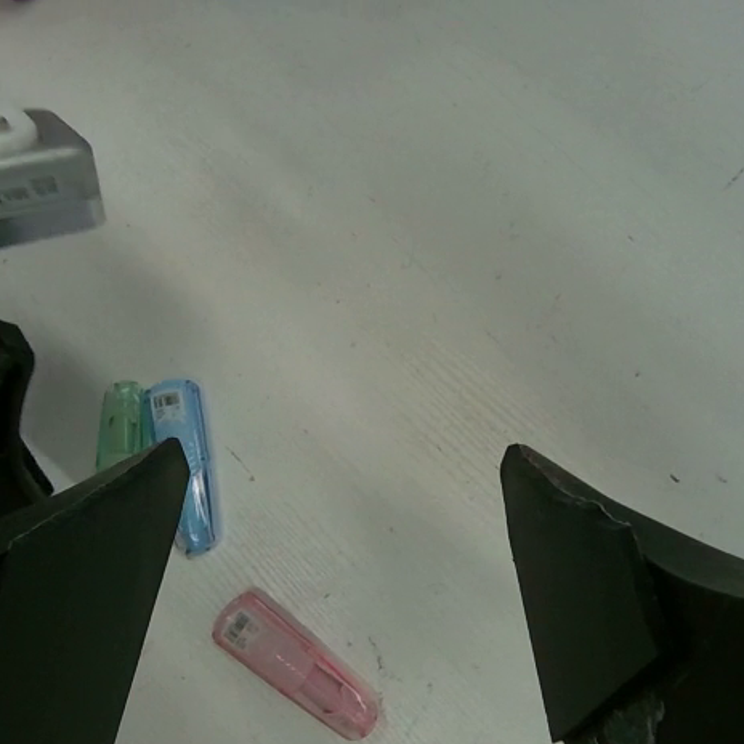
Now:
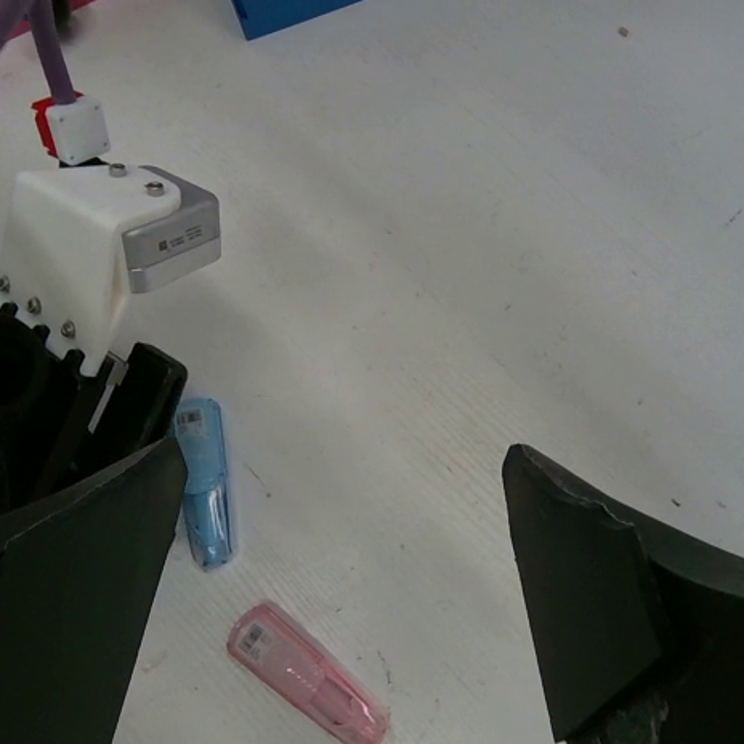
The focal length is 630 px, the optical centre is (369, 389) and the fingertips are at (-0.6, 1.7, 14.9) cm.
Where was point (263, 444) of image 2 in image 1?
[245, 427]
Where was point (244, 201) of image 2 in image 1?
[218, 168]
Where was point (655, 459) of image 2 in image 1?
[653, 434]
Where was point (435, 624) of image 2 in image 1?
[427, 608]
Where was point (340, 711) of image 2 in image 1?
[331, 698]
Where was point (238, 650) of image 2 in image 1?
[223, 639]
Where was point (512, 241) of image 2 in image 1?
[502, 206]
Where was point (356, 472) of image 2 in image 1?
[343, 453]
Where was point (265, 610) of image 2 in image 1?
[251, 597]
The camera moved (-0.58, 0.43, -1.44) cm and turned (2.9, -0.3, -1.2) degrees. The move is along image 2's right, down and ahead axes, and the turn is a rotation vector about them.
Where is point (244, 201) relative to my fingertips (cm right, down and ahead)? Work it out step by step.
Same point in image 1: (218, 168)
Lens distortion: small
With the camera's turn undone = (218, 168) rotated by (-2.9, 0.3, 1.2) degrees = (228, 200)
Shift in x = 228 − 244 = -16 px
Pixels from centre = 228 − 369 = -141 px
Depth = (focal length × move right − pixels from centre × move ahead) ÷ shift = (630 × (-0.58) − (-141) × (-1.44)) ÷ (-16) = (-365.4 − 203.04) ÷ (-16) = -568.44 ÷ (-16) = 35.5 cm
Right of the camera = (x − centre x) × depth ÷ focal length = (244 − 369) × 35.5 ÷ 630 = -7.0 cm
Down from the camera = (y − centre y) × depth ÷ focal length = (201 − 389) × 35.5 ÷ 630 = -10.6 cm
From the fingertips = (right, down, depth) − fingertips = (-7.0, -10.6, 35.5) − (-0.6, 1.7, 14.9) = (-6.4, -12.3, 20.6) cm
Is that point where the fingertips would close? no
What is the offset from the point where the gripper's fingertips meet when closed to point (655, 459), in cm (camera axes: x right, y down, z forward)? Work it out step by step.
Same point in image 1: (653, 434)
Lens distortion: small
With the camera's turn undone = (653, 434) rotated by (-2.9, 0.3, 1.2) degrees = (657, 472)
Shift in y = 472 − 459 = 13 px
Pixels from centre = 472 − 389 = 83 px
Depth = (focal length × move down − pixels from centre × move ahead) ÷ shift = (630 × 0.43 − 83 × (-1.44)) ÷ 13 = (270.9 − (-119.52)) ÷ 13 = 390.42 ÷ 13 = 30.0 cm
Right of the camera = (x − centre x) × depth ÷ focal length = (655 − 369) × 30.0 ÷ 630 = 13.6 cm
Down from the camera = (y − centre y) × depth ÷ focal length = (459 − 389) × 30.0 ÷ 630 = 3.3 cm
From the fingertips = (right, down, depth) − fingertips = (13.6, 3.3, 30.0) − (-0.6, 1.7, 14.9) = (14.2, 1.6, 15.1) cm
Is that point where the fingertips would close? no
